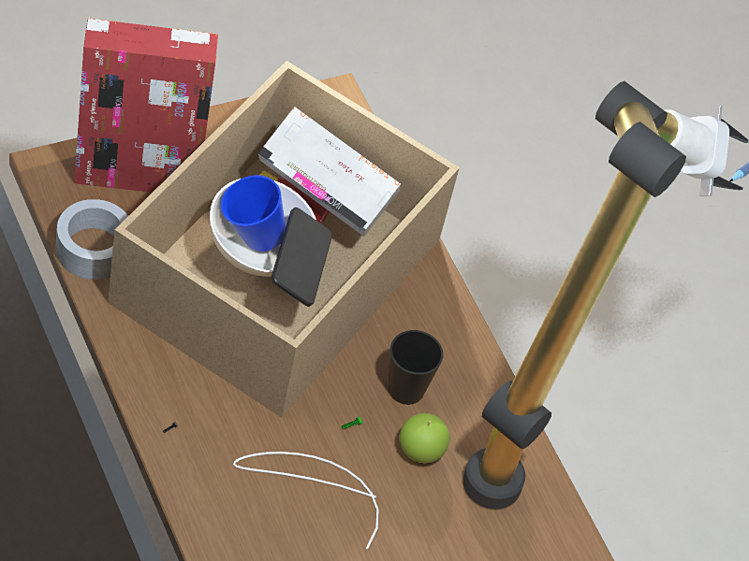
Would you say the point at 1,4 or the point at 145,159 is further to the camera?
the point at 1,4

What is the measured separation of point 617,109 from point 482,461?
0.524 metres

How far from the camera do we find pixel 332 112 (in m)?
3.374

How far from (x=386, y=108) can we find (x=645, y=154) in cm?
179.5

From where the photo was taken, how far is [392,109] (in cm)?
450.0

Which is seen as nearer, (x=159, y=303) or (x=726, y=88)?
(x=159, y=303)

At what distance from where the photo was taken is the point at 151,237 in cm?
326.2

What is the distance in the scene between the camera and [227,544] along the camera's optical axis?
3.089 metres

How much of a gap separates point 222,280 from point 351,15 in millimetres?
1406

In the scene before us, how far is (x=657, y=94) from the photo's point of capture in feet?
15.166

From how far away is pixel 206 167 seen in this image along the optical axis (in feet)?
10.831

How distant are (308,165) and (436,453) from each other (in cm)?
45.4

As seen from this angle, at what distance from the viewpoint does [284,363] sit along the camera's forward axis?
3.123m

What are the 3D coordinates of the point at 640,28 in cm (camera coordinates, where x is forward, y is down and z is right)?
(472.2, -50.7, 53.5)

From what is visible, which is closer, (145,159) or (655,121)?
(655,121)

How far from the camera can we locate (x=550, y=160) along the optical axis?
14.706ft

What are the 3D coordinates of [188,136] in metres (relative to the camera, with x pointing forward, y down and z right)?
(3.308, -0.204, -0.261)
